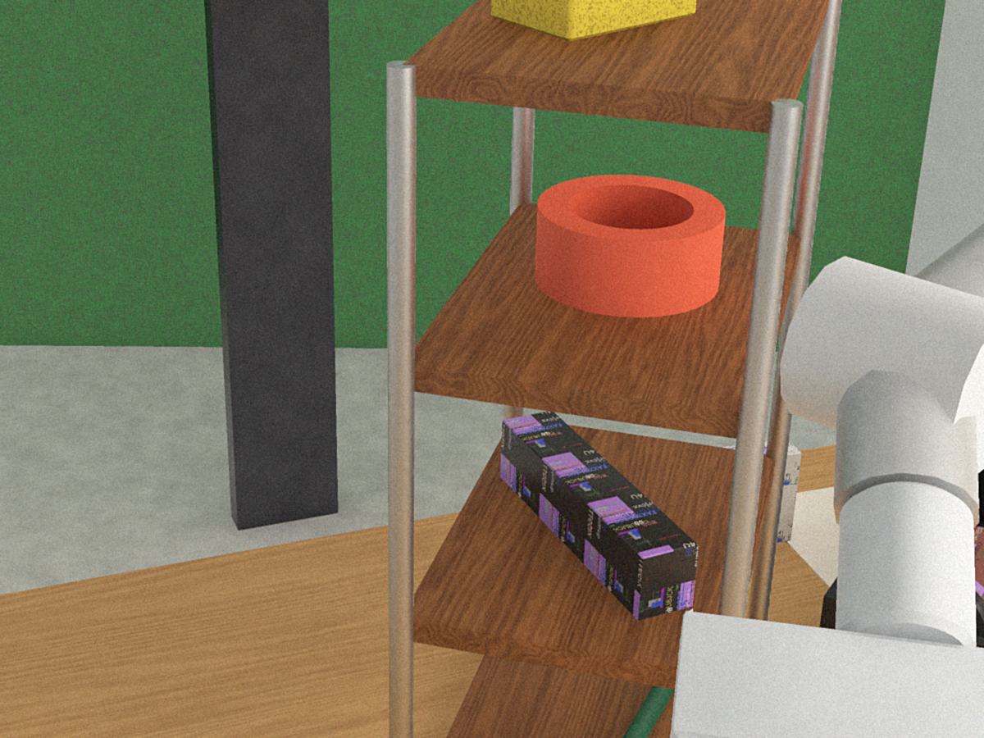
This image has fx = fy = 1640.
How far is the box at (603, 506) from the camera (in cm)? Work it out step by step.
Real size ≈ 5.8 cm
Opposite edges: (564, 544), (629, 482)
Size in the image = √((629 − 564)² + (544 − 482)²) = 90 px
Distance from the camera = focal length × real size / size in the image = 1640 × 5.8 / 90 = 105.7 cm
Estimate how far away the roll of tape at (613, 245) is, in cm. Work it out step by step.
Real size ≈ 11.0 cm
Opposite edges: (536, 241), (721, 251)
Size in the image = √((721 − 536)² + (251 − 241)²) = 185 px
Distance from the camera = focal length × real size / size in the image = 1640 × 11.0 / 185 = 97.5 cm
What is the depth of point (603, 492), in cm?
102.2
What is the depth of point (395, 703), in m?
0.993
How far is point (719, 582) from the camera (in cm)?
101.6
